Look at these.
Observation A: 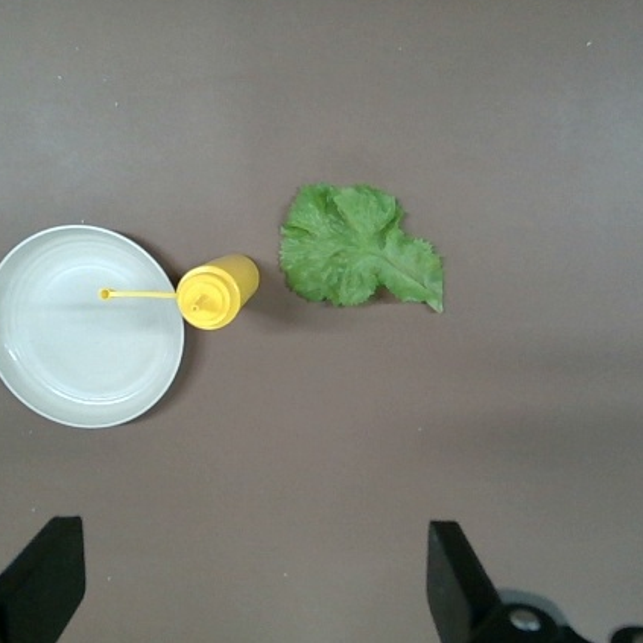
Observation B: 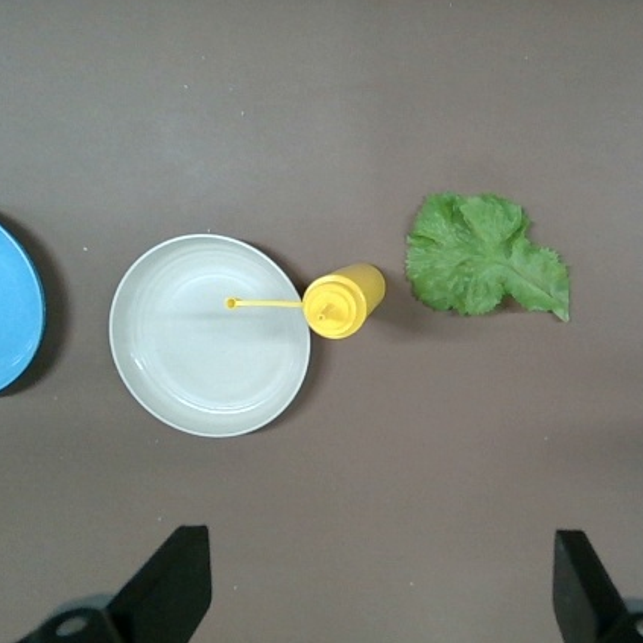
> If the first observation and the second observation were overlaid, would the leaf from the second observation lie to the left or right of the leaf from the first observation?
Right.
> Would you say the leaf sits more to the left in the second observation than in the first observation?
No.
